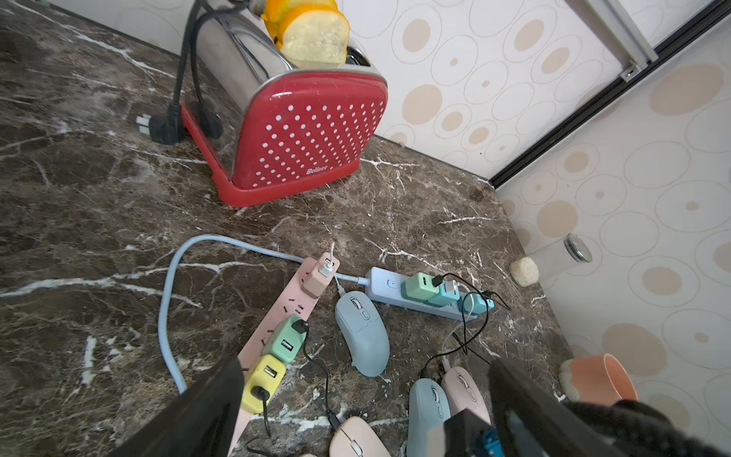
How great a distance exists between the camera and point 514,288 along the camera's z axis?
638 millimetres

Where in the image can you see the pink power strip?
(293, 309)

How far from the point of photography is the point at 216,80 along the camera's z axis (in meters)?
0.31

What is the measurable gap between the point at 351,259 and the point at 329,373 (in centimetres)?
16.5

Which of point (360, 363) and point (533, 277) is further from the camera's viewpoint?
point (533, 277)

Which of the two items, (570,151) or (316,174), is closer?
(316,174)

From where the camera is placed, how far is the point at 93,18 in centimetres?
43.3

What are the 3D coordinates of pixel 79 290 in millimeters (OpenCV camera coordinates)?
(-280, 57, 252)

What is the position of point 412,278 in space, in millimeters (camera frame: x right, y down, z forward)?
(79, 72, 399)

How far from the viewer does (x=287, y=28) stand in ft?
0.90

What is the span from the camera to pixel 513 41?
0.56m

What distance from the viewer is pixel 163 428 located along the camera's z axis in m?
0.06

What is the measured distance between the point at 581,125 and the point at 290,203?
83.5cm

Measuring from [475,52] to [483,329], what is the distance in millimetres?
560

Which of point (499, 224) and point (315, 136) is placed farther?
point (499, 224)

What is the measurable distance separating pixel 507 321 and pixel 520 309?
7.2cm

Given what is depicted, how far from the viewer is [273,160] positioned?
335 millimetres

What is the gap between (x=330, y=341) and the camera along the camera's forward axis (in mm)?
351
